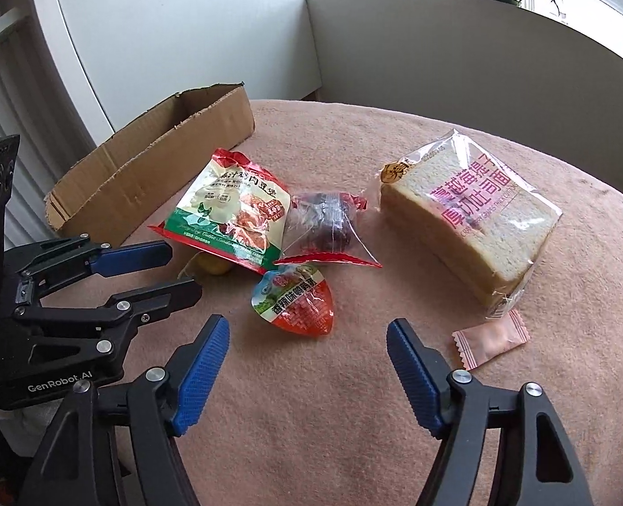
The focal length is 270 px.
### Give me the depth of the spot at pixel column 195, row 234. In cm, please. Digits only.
15.5

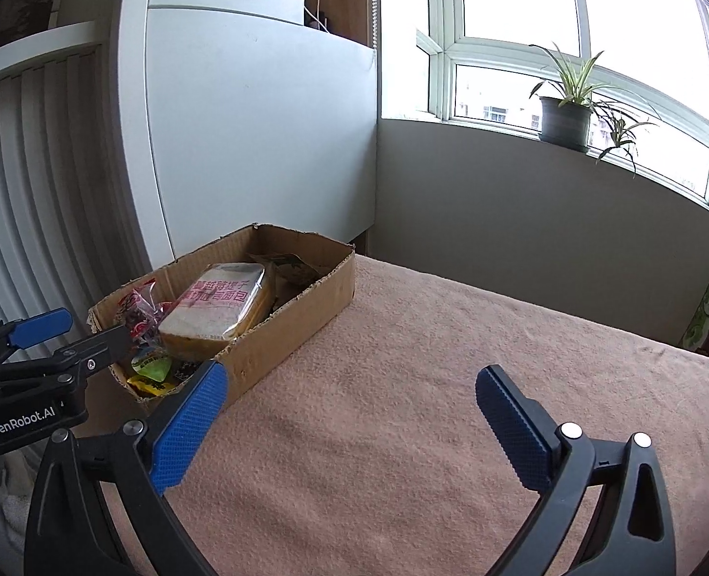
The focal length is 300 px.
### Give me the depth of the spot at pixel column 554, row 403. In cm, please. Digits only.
21.2

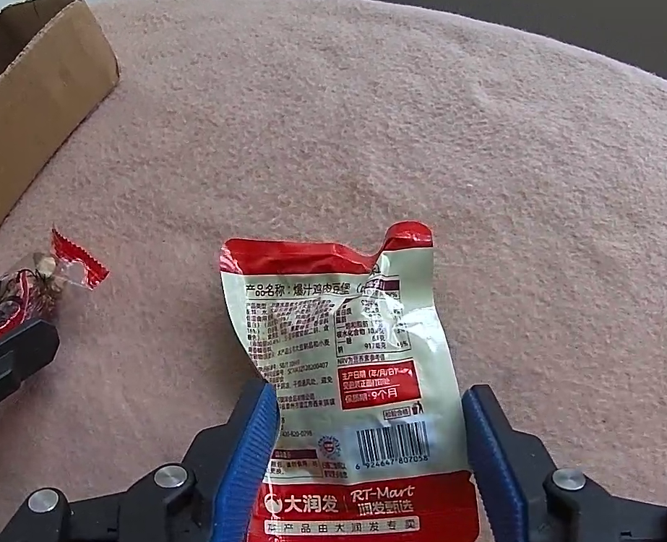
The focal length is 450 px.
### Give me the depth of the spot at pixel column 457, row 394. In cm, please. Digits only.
11.5

